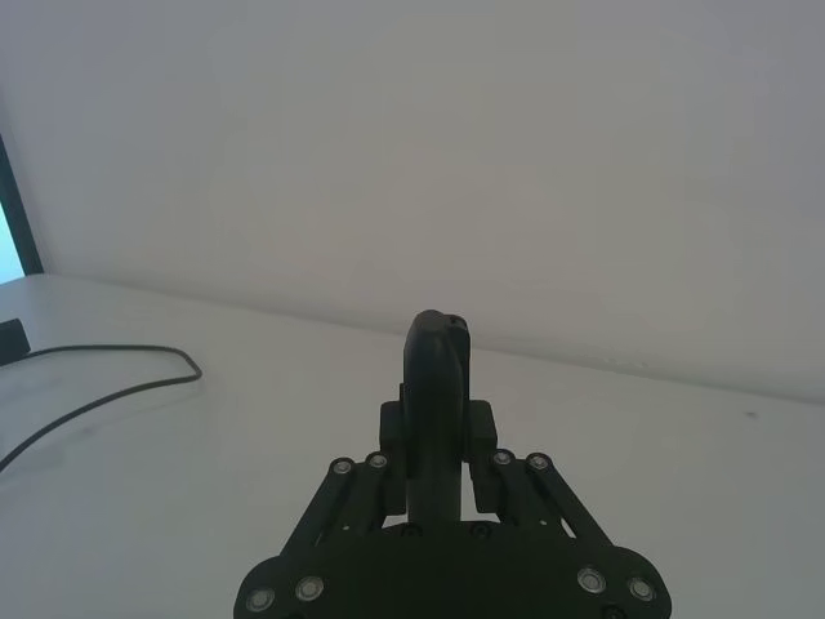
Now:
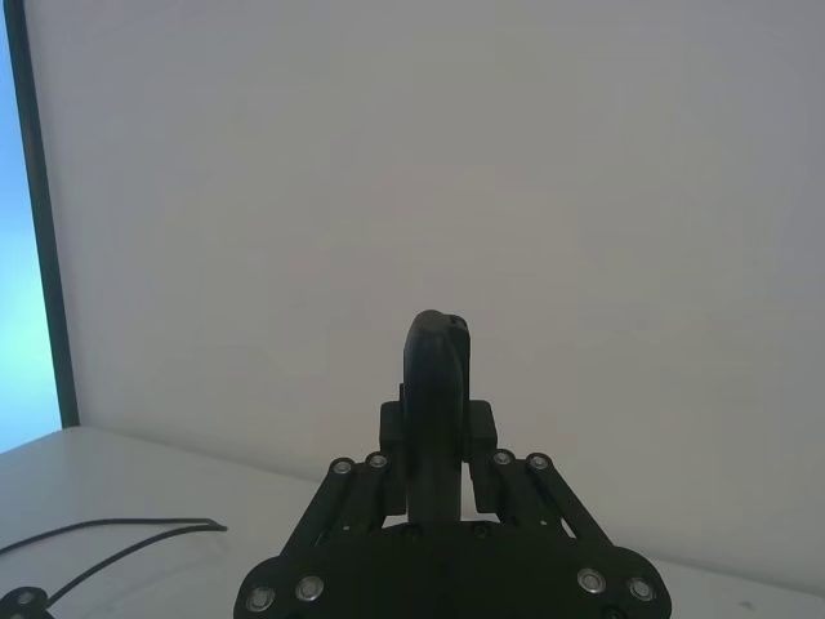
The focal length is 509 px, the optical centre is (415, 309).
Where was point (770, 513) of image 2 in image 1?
[785, 329]
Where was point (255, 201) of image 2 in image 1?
out of view
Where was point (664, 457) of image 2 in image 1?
[680, 274]
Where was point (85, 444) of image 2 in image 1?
[52, 289]
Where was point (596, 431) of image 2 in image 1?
[608, 248]
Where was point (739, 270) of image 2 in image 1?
[801, 39]
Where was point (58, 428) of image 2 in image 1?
[20, 275]
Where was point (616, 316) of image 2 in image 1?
[643, 110]
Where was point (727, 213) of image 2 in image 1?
out of view
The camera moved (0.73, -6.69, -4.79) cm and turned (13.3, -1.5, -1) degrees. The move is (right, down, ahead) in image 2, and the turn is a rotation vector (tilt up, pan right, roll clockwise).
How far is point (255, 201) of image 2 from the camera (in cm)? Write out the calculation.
Same point in image 1: out of view, so can't triangulate
Estimated depth: about 56.5 cm
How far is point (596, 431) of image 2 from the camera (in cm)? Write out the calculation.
Same point in image 1: (608, 248)
Lens distortion: small
Corrected for the turn = (608, 248) rotated by (-13.3, 1.5, 1) degrees = (623, 370)
Parallax in y = 370 - 431 = -61 px
Pixels from centre = 370 - 309 = 61 px
Depth = (focal length * move down - pixels from centre * move ahead) / parallax = (509 * (-6.69) - 61 * (-4.79)) / (-61) = (-3405.21 - (-292.19)) / (-61) = -3113.02 / (-61) = 51.0 cm
